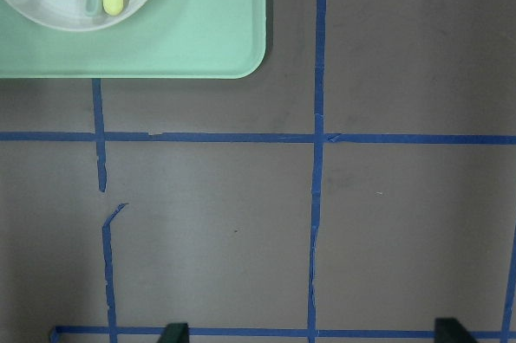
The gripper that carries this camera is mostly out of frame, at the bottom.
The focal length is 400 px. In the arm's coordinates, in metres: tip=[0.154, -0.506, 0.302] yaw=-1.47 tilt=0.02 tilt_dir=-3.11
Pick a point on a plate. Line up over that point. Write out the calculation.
Plate: pixel (53, 1)
Spot straight below the gripper: (292, 202)
Error right in the image ≈ -0.245 m
Error up in the image ≈ 0.223 m
Image right, in the arm's axes = (cos(yaw), sin(yaw)) = (cos(-1.47), sin(-1.47)) = (0.101, -0.995)
Image up, in the arm's axes = (-sin(yaw), cos(yaw)) = (0.995, 0.101)
Move = error right × image right + error up × image up = -0.245 × (0.101, -0.995) + 0.223 × (0.995, 0.101) = (0.197, 0.266) m
Goal = tip + move = (0.154, -0.506) + (0.197, 0.266) = (0.351, -0.240) m
Length of the move = √(0.197² + 0.266²) = 0.331 m
Lined up before moving (within 0.02 m)? 0.331 ≥ 0.02, so no
